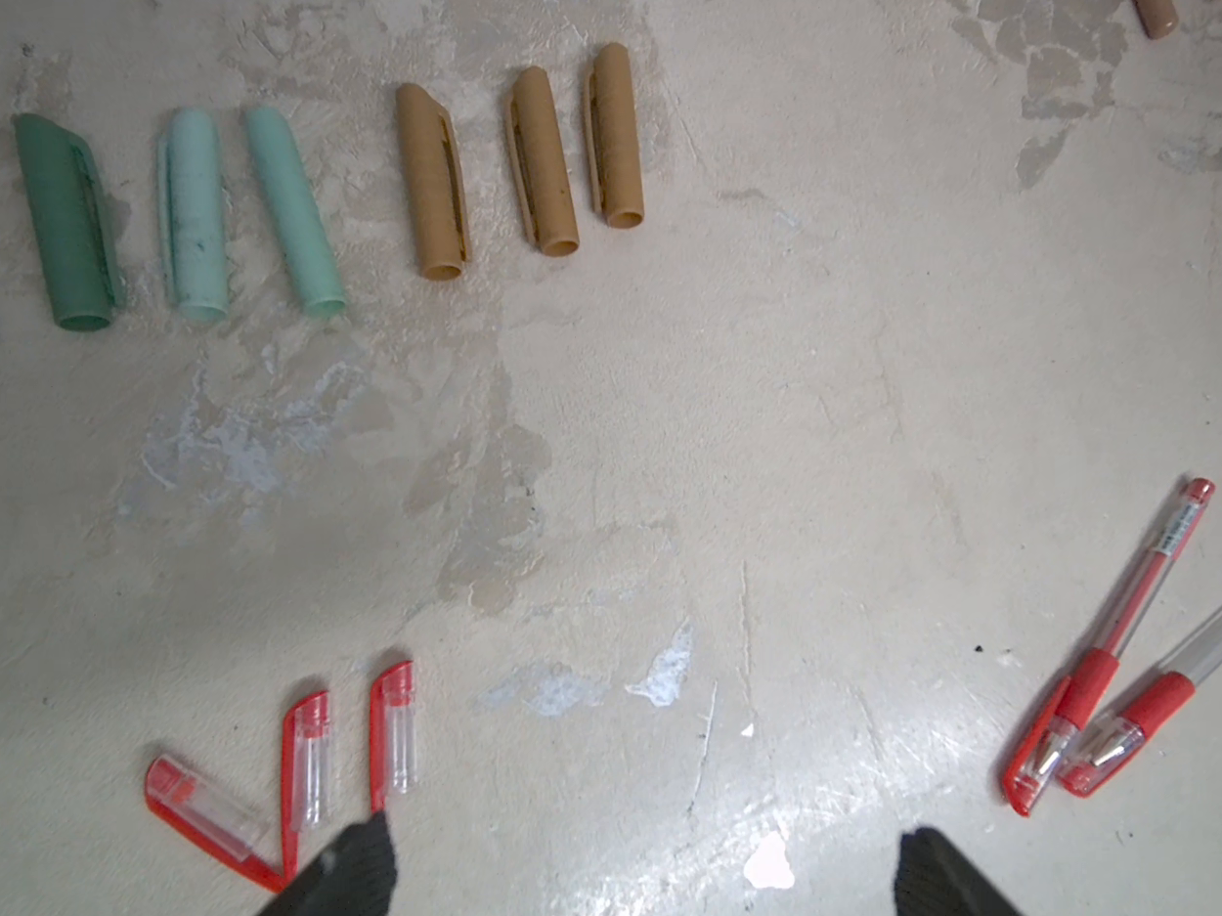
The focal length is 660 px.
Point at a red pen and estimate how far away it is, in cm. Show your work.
Pixel: (1073, 703)
Opposite edges: (1009, 803), (1213, 483)
Size in pixels = sqrt((1213 - 1009)^2 + (803 - 483)^2) = 379 px
Real size: about 15.0 cm
Distance = focal length * real size / size in pixels = 660 * 15.0 / 379 = 26.1 cm
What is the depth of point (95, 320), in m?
0.192
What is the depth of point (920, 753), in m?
0.238
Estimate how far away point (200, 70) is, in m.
0.209
